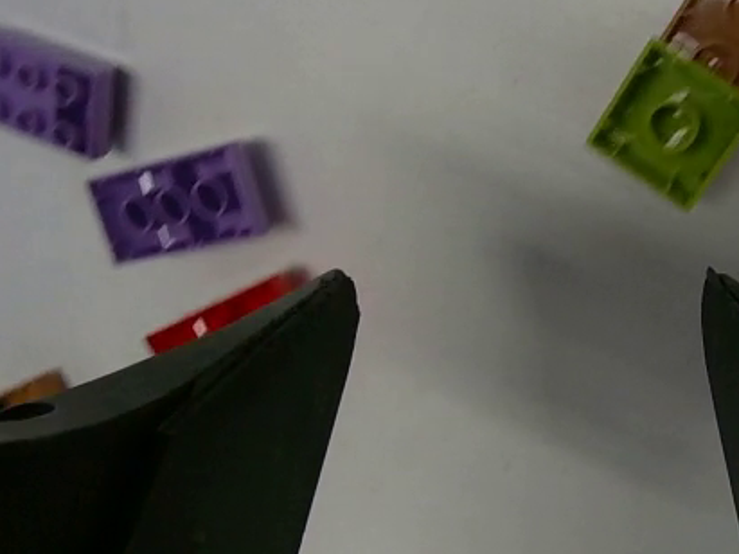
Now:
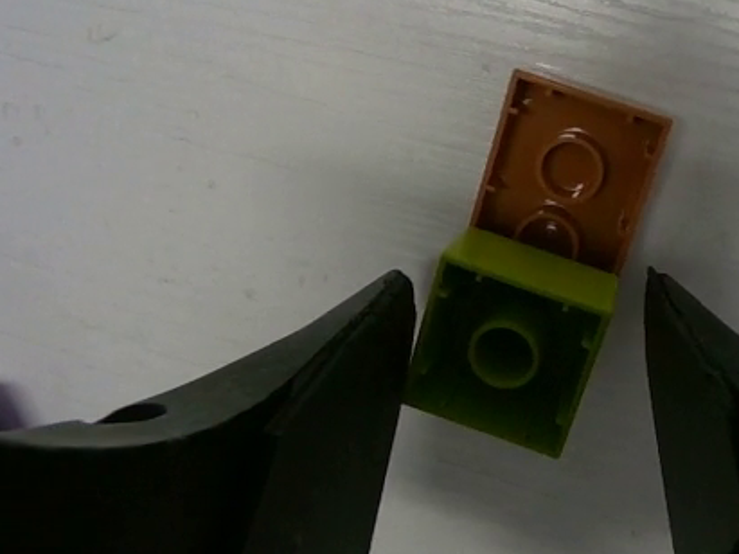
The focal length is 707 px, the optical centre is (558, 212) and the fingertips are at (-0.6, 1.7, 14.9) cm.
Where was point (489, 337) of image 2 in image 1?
[663, 112]
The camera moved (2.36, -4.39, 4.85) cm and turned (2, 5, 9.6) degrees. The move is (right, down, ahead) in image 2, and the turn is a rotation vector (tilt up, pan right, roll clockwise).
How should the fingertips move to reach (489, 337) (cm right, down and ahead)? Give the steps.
Same point in image 1: (663, 112)
Lens distortion: small
With the camera's turn undone = (663, 112) rotated by (-2, -5, -9.6) degrees = (585, 127)
Parallax in y = 127 - 337 = -210 px
Pixels from centre = 127 - 212 = -85 px
Depth = (focal length · move down - pixels from centre · move ahead) / parallax = (707 · (-4.39) - (-85) · 4.85) / (-210) = (-3103.73 - (-412.25)) / (-210) = -2691.48 / (-210) = 12.8 cm
Right of the camera = (x - centre x) · depth / focal length = (489 - 558) · 12.8 / 707 = -1.2 cm
Down from the camera = (y - centre y) · depth / focal length = (337 - 212) · 12.8 / 707 = 2.3 cm
Offset = (right, down, depth) - fingertips = (-1.2, 2.3, 12.8) - (-0.6, 1.7, 14.9) = (-0.6, 0.6, -2.1) cm
Is that point where the fingertips would close? maybe
